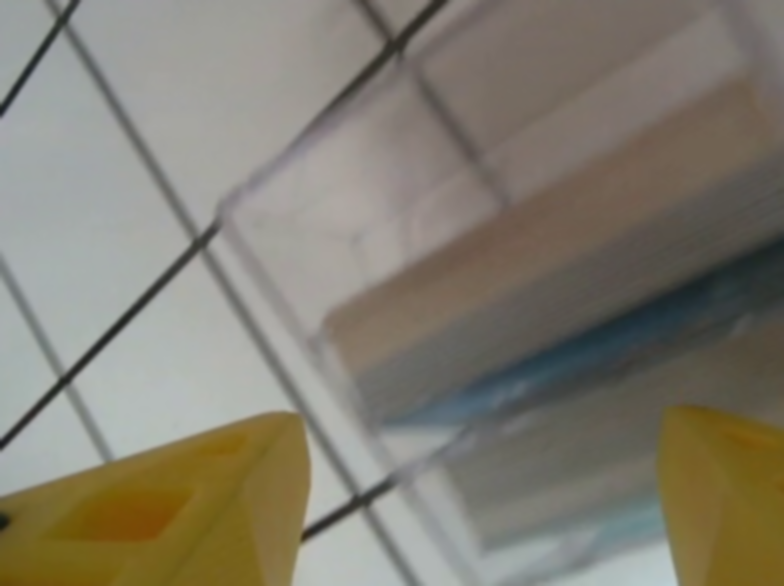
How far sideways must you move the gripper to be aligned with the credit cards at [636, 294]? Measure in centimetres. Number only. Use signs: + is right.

+2.3

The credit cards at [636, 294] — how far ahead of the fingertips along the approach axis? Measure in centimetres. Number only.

1.4

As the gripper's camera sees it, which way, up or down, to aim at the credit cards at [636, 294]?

up

